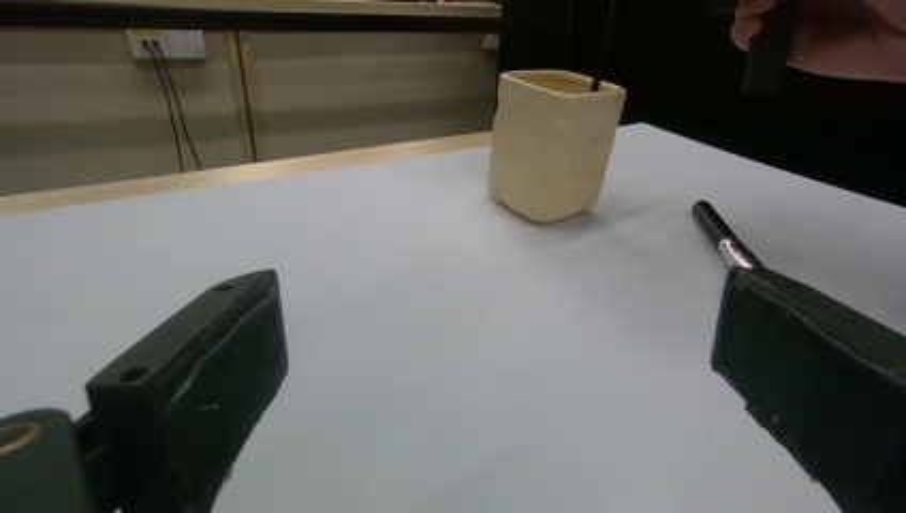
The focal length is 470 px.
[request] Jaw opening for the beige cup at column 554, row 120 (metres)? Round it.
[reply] 0.09m
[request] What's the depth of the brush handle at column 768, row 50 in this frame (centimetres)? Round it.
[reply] 32cm
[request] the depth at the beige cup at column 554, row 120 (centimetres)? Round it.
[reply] 34cm
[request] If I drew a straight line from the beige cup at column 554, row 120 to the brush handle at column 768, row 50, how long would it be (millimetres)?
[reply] 150mm
